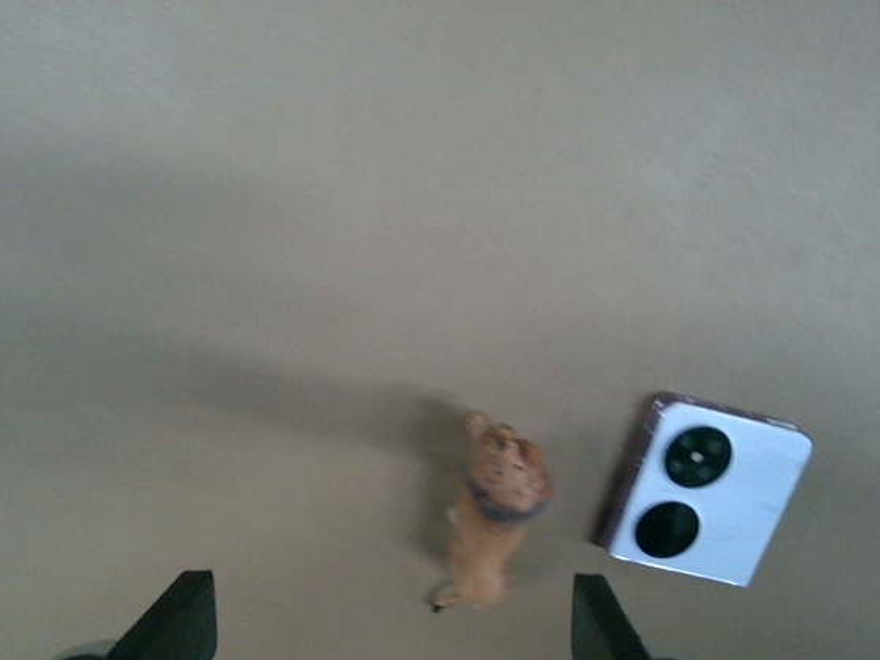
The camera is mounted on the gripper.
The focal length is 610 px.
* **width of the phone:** 81 mm
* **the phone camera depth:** 284 mm
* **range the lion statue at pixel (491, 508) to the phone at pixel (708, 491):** 120 mm
